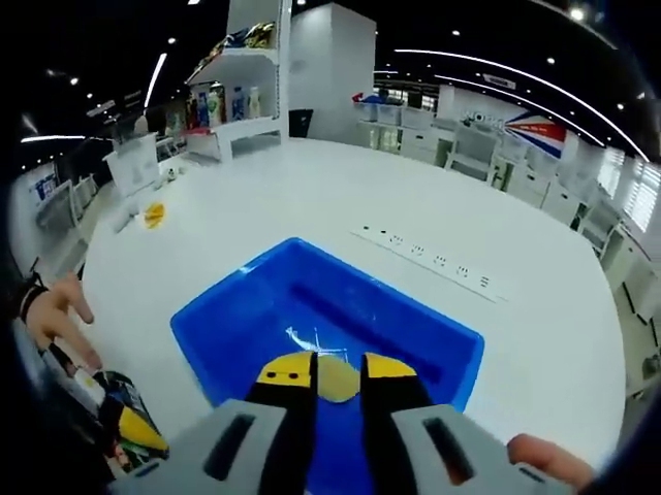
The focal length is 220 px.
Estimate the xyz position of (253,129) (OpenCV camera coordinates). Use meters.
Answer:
(-0.416, -0.561, 0.857)

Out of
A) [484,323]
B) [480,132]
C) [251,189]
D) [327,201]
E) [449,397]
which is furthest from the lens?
[480,132]

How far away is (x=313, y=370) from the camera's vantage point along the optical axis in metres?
0.077

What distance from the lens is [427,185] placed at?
24.08 inches

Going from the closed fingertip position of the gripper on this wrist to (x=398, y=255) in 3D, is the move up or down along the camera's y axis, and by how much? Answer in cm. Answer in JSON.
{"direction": "up", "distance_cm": 4.4}

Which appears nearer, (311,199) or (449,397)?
(449,397)

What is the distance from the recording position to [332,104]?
7.443ft

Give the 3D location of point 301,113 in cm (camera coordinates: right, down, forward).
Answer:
(-49.2, -163.2, 225.1)

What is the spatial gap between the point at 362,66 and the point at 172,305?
11.357 ft

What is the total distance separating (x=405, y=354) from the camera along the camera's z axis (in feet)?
0.670

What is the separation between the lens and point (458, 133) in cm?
165.7

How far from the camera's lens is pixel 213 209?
0.456 m

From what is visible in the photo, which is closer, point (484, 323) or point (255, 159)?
point (484, 323)

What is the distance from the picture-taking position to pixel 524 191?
57.37 inches

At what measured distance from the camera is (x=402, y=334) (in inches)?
7.80

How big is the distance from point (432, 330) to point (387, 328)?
4.9 cm

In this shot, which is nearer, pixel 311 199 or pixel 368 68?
pixel 311 199

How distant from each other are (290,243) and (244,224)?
22.0 centimetres

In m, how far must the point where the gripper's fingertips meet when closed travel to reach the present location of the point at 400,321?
0.080

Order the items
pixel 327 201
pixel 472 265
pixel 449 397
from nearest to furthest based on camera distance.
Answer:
pixel 449 397 < pixel 472 265 < pixel 327 201

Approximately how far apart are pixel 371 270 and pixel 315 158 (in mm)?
623

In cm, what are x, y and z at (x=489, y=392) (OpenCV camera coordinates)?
(16.6, 16.3, 16.2)

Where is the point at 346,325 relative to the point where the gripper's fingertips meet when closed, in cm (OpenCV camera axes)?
(-0.6, 3.3, 10.9)

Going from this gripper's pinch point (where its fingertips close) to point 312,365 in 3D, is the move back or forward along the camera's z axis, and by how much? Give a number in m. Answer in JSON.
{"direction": "back", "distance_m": 0.046}

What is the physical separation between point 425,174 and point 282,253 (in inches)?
25.18

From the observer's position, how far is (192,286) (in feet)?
0.892

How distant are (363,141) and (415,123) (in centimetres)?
74.3
